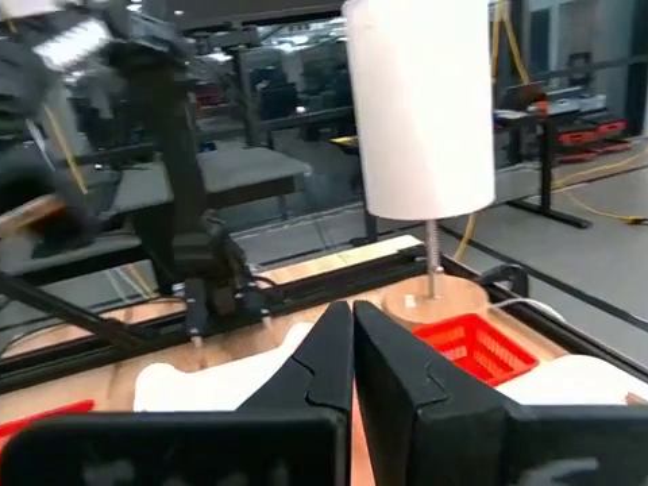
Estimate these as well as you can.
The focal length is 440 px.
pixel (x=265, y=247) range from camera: 3272 mm
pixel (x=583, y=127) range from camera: 4573 mm
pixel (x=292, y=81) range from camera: 3526 mm
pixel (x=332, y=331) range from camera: 85 mm
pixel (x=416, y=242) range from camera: 857 mm
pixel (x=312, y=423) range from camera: 35 mm
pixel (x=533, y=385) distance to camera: 371 mm
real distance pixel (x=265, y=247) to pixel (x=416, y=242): 2493 mm
